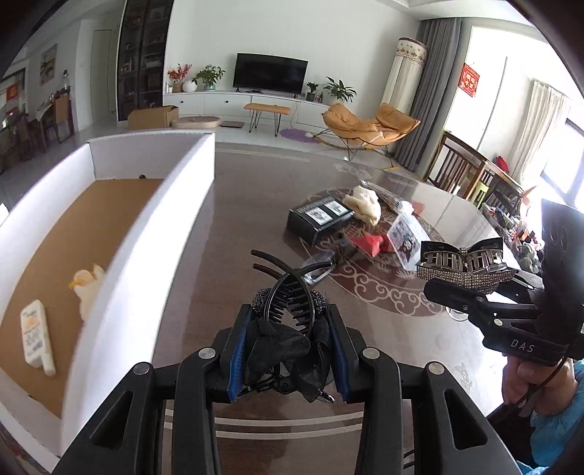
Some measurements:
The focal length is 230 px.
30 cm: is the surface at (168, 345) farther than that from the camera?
No
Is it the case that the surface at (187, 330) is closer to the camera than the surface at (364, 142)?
Yes
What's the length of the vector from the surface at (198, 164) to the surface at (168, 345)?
~24.5 cm
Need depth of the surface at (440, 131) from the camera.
~180.6 cm
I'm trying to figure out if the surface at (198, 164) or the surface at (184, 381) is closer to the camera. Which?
The surface at (184, 381)
